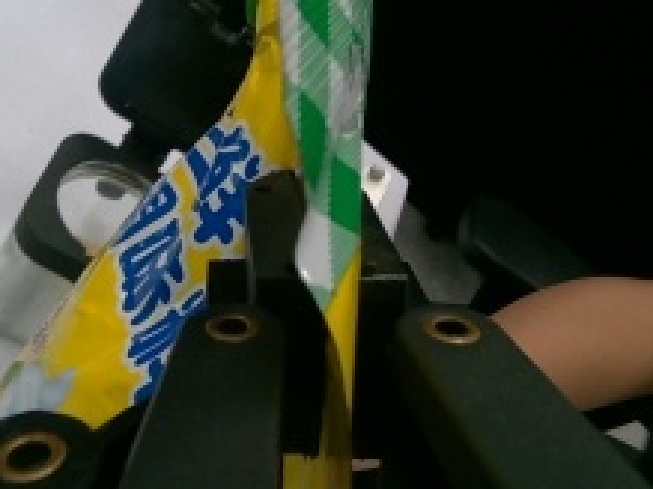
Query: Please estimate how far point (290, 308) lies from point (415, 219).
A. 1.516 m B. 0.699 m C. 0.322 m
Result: A. 1.516 m
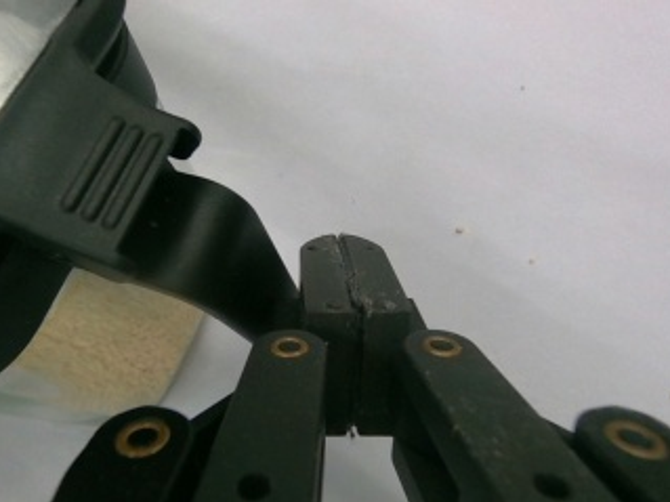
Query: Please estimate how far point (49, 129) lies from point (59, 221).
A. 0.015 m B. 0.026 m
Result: A. 0.015 m
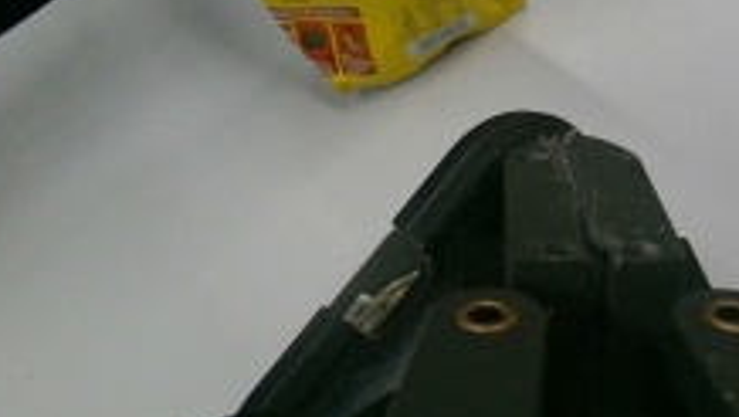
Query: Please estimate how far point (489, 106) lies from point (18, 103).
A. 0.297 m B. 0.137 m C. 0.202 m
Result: A. 0.297 m
